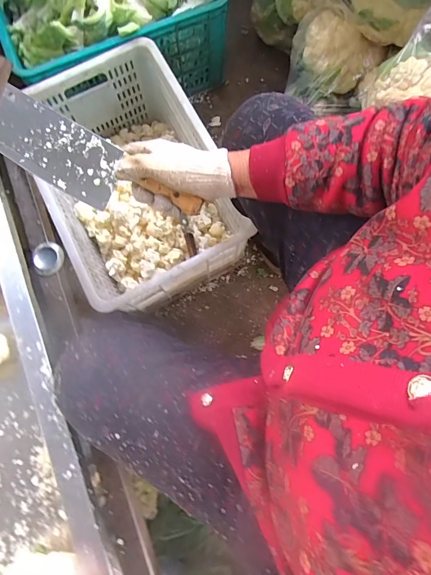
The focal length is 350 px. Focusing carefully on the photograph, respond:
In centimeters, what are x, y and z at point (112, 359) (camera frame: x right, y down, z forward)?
(-12.1, 8.3, 42.0)

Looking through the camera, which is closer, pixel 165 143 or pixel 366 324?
pixel 366 324

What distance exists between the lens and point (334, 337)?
252 mm

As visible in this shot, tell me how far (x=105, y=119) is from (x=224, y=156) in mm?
634

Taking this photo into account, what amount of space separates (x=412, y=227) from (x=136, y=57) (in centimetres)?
78.3

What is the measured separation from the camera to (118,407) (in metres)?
0.40

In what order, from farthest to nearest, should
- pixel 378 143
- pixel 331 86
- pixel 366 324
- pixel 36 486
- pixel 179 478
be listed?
pixel 331 86
pixel 36 486
pixel 179 478
pixel 378 143
pixel 366 324

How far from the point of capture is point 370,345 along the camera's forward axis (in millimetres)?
231

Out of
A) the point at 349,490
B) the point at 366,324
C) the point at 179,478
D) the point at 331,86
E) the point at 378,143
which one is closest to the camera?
the point at 349,490

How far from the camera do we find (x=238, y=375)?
0.46 meters

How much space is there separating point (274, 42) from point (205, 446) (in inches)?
43.06

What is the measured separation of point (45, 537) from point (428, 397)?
0.52 meters

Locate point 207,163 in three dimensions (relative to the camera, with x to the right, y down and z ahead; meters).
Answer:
(-0.010, -0.152, 0.420)

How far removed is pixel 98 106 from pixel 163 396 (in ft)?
2.49

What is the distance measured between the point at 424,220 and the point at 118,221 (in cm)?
68.3

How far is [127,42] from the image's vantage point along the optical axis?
0.72 m

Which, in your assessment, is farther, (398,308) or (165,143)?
(165,143)

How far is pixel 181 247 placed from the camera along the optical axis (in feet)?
2.84

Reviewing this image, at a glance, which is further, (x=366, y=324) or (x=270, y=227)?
(x=270, y=227)

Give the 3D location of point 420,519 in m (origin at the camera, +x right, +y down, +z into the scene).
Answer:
(0.093, 0.104, 0.173)

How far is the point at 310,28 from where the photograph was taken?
714mm

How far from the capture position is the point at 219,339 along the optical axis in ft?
2.95

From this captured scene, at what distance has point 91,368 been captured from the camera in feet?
1.35
